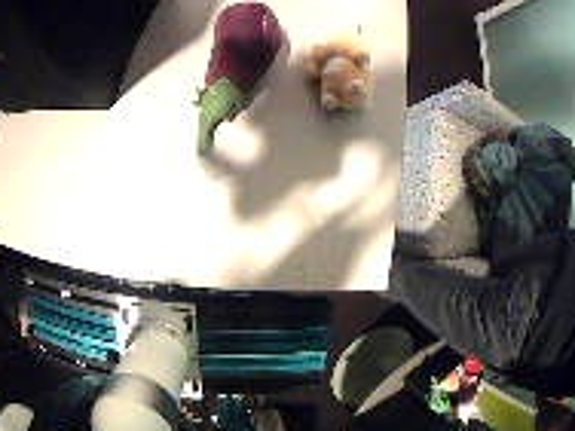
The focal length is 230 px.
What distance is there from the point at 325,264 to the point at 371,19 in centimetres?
47.2

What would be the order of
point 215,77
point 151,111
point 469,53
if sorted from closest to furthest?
point 215,77 → point 151,111 → point 469,53

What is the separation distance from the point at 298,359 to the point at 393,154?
41.0 cm

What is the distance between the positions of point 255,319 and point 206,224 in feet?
0.59

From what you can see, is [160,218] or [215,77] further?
[160,218]

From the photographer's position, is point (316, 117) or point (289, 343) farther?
point (289, 343)

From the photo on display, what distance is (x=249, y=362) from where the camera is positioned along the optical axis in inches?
14.34

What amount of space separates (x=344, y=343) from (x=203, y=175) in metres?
1.31

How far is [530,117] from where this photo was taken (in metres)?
1.03

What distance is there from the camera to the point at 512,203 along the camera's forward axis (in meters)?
0.73

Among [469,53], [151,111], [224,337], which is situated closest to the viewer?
[151,111]

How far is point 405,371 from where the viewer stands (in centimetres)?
74.4

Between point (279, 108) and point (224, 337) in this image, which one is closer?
point (279, 108)

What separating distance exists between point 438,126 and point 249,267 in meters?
0.89

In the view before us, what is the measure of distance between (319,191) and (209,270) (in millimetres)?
192

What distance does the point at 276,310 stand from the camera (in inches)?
14.82

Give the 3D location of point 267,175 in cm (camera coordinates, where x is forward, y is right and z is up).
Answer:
(32.0, -2.8, 5.5)

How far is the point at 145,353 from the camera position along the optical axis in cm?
24.6

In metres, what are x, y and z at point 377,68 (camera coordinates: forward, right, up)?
(0.348, 0.152, 0.268)

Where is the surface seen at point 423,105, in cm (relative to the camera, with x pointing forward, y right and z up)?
(84.3, 58.7, 50.0)

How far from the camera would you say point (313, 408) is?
1.21 meters

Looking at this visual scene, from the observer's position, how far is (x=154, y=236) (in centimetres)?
29.0

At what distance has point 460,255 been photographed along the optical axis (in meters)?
0.81
